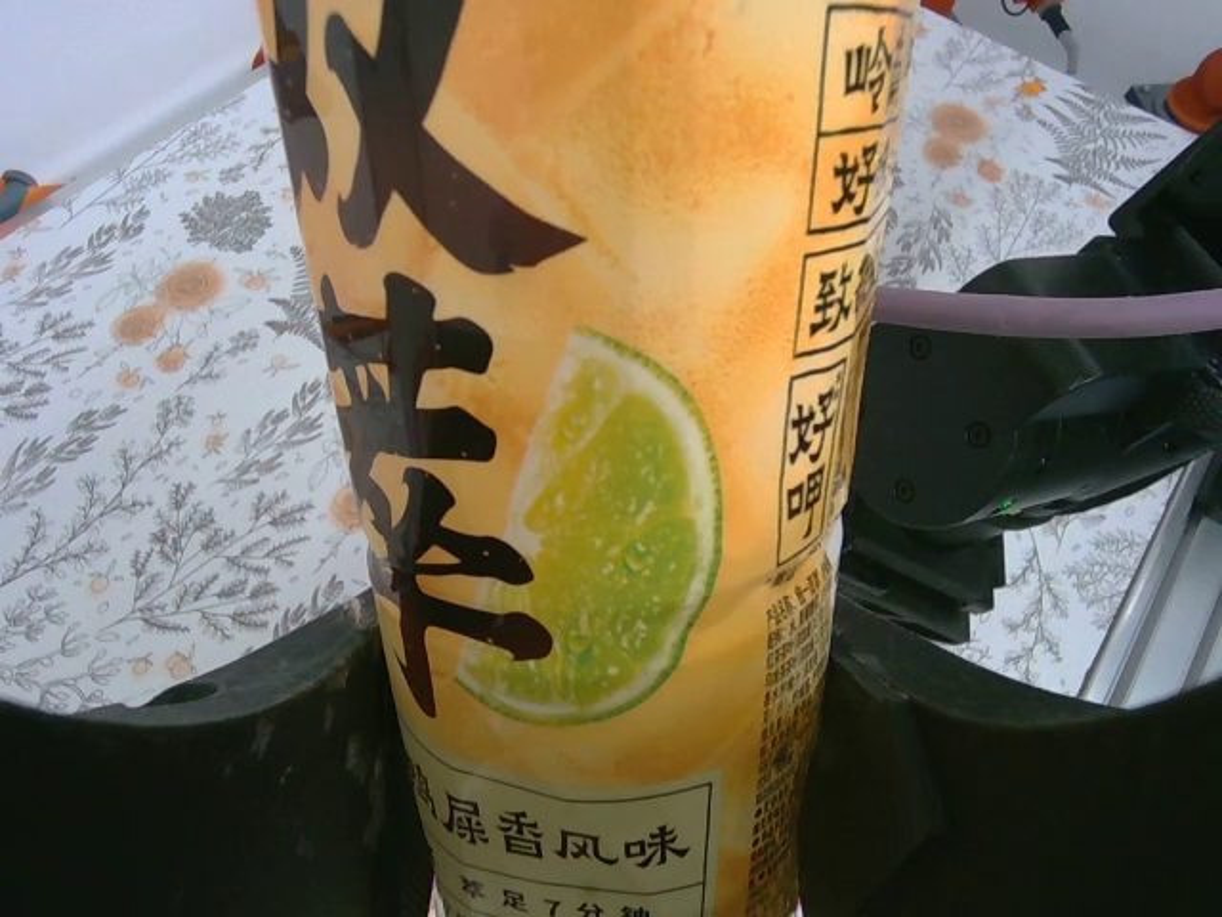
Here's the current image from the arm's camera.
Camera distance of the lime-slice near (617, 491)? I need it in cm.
7.3 cm

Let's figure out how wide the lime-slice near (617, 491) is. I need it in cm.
2.2 cm

